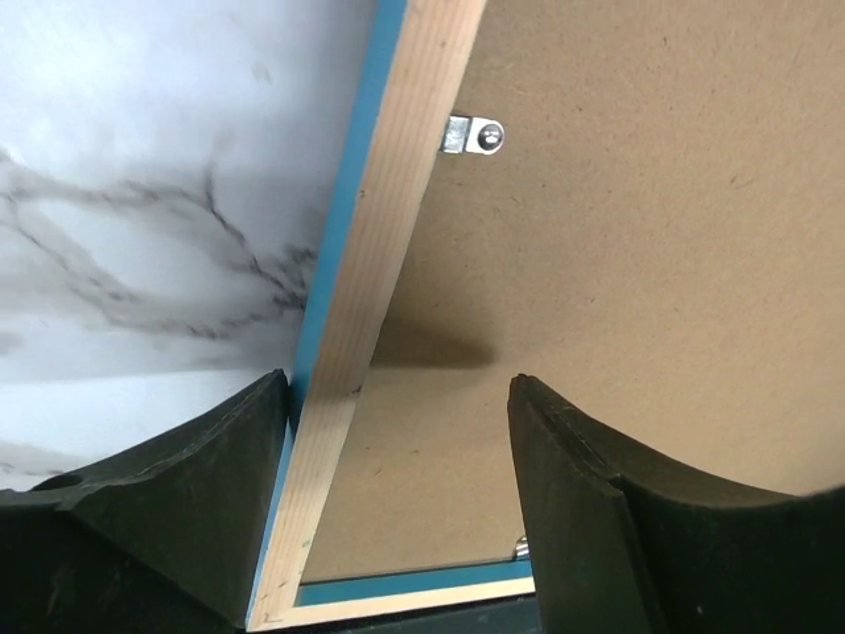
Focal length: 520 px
Prompt: Which way is the brown board at (643,258) from the gripper, left or right? Reply in plain English.
Response: It's right for the brown board at (643,258).

Prompt: how far forward along the gripper's axis is the brown board at (643,258) relative to the finger tips
(Unit: mm) Reply in plain English.
Response: Approximately 40 millimetres.

Prompt: How far does the hand have to reach forward to get level with the small metal clip at (477,135)? (Unit: mm) Reply in plain English.
Response: 35 millimetres or so.

Prompt: The small metal clip at (477,135): left or right of the hand? Reply in plain English.
Response: For the small metal clip at (477,135), it's right.

